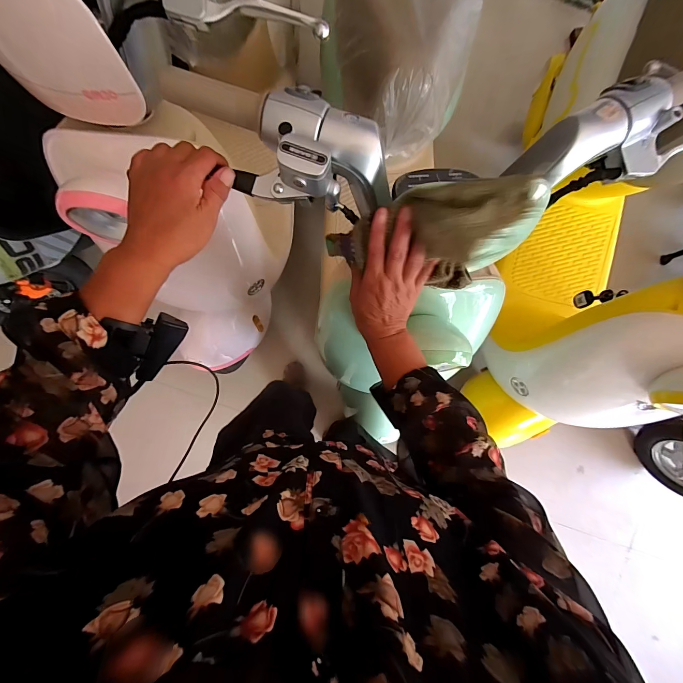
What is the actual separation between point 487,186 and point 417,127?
0.50 m

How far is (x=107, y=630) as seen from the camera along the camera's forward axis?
16.2cm

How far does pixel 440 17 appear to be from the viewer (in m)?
0.60

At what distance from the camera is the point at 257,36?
0.83m

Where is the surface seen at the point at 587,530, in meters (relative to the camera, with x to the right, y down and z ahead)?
(1.105, 0.849, 1.460)

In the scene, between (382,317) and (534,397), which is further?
(534,397)

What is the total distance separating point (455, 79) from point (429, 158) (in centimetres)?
36.7

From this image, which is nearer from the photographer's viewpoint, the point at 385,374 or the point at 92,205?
the point at 385,374

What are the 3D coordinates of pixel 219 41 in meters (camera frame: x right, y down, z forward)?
(-0.266, -0.652, 0.706)

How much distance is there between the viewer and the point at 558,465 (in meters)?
1.46

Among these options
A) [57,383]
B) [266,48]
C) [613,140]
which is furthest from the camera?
[266,48]

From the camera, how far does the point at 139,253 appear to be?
0.989 feet

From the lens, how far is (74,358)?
0.27 metres

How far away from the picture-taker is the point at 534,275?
3.463 feet

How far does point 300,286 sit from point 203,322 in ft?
1.31

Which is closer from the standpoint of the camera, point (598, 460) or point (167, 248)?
point (167, 248)

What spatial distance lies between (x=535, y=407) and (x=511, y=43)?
1.53 m

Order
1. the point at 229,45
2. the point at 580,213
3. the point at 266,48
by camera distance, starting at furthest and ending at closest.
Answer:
the point at 580,213 > the point at 266,48 > the point at 229,45

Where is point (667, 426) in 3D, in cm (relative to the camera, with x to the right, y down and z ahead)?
(124.2, 32.3, 123.7)

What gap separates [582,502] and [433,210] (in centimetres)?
168.4

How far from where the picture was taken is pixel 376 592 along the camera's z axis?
185 millimetres

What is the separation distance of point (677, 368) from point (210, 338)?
110.2 cm

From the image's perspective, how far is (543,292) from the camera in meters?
1.06
